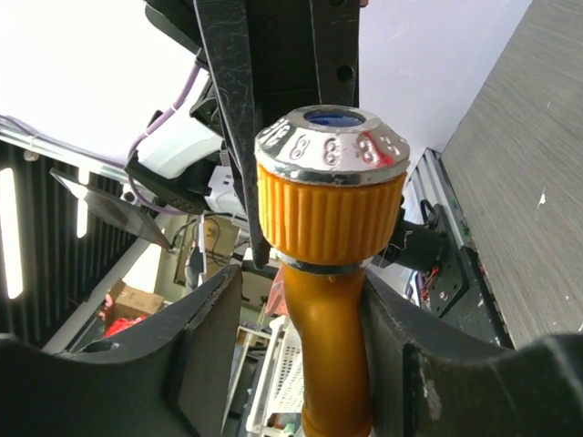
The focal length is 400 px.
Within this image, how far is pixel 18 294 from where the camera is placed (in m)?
3.61

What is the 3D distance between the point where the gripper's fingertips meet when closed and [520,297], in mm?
303

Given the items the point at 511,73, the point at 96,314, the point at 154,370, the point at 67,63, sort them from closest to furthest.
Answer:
the point at 154,370 < the point at 511,73 < the point at 67,63 < the point at 96,314

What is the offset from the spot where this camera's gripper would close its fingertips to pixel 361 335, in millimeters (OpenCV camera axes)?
(18, 13, -40)

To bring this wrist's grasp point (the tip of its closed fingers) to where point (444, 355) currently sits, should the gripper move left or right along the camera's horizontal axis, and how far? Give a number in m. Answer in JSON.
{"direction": "right", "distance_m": 0.024}

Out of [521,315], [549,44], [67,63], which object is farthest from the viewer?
[67,63]

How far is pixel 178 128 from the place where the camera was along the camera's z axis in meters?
0.41

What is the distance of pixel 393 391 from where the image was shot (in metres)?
0.08

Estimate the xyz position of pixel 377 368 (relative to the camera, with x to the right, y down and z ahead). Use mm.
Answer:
(21, 37, 96)

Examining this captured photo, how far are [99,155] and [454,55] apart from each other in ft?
2.56

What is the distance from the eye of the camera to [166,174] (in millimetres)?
511

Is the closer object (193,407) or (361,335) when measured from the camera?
(193,407)

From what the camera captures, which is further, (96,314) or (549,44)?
(96,314)

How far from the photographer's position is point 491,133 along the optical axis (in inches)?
21.05

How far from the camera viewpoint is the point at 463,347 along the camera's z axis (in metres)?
0.07

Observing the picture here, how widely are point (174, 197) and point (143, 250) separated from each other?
4.47 m

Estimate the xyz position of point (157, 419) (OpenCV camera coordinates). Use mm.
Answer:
(-22, 33, 64)

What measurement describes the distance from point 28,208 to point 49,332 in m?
1.72

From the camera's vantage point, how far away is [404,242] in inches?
20.74

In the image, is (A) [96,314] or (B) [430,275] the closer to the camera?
(B) [430,275]

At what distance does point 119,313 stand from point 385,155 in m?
4.99

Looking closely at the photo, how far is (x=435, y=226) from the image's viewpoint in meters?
0.58

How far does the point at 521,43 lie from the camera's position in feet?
1.78

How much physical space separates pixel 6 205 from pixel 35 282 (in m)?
1.05

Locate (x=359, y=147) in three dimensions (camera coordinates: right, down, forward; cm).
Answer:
(1.5, -1.6, 8.8)

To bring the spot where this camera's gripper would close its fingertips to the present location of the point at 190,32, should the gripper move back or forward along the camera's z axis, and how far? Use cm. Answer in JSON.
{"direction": "forward", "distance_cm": 11.4}

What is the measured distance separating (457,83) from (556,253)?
0.48 meters
